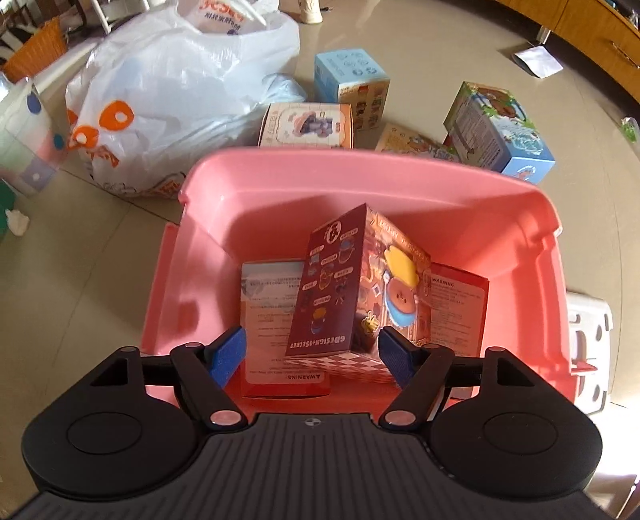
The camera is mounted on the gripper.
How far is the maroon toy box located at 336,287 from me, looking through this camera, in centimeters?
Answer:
18 cm
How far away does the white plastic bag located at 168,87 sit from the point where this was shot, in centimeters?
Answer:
22 cm
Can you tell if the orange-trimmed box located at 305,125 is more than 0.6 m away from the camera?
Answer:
no
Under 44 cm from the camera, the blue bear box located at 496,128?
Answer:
yes
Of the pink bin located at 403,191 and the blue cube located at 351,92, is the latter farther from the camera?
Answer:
yes
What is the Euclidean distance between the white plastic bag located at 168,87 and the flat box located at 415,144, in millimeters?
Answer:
260 mm
